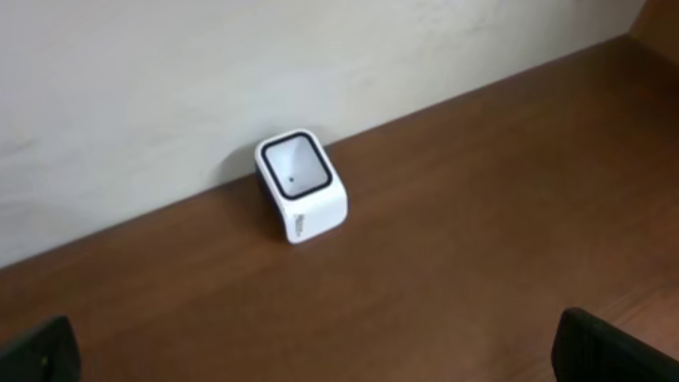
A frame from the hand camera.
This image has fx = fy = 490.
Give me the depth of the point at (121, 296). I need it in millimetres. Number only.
577

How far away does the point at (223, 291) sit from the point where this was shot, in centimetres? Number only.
59.0

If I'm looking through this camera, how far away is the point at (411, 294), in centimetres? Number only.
60.6

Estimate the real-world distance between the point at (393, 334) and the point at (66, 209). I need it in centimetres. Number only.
42.3

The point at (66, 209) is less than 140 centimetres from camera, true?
yep

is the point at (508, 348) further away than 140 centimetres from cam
nope

